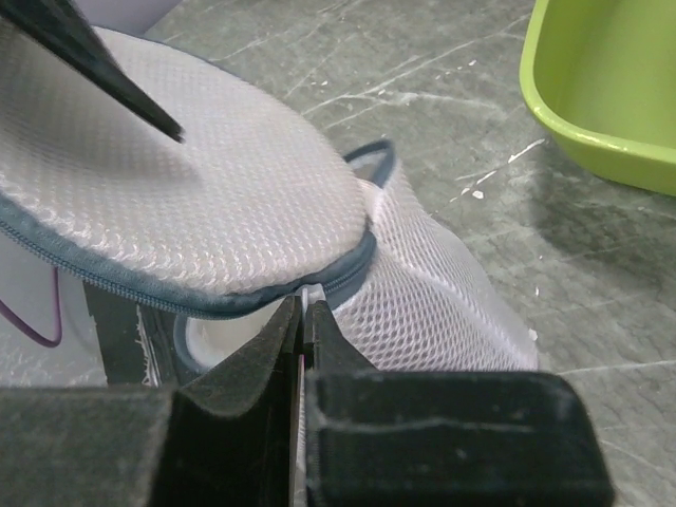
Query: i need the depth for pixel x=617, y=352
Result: 282mm
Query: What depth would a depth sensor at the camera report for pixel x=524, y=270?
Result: 320mm
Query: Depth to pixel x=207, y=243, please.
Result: 135mm
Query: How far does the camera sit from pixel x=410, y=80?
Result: 418mm
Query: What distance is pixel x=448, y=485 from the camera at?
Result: 29mm
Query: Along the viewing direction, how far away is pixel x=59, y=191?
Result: 119mm
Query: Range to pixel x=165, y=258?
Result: 124mm
